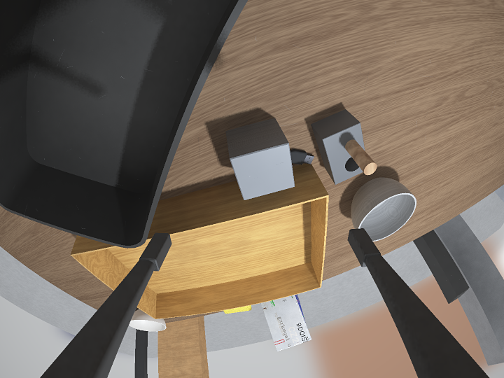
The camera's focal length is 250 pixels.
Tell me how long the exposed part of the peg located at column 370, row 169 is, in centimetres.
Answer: 4.4 cm
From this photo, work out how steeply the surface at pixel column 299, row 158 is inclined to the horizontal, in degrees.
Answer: 0 degrees
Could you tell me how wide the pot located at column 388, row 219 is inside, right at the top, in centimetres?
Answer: 10.3 cm
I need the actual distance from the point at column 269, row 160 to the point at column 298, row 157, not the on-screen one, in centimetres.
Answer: 7.5 cm
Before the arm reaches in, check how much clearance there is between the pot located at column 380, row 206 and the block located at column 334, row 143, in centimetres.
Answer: 5.1 cm
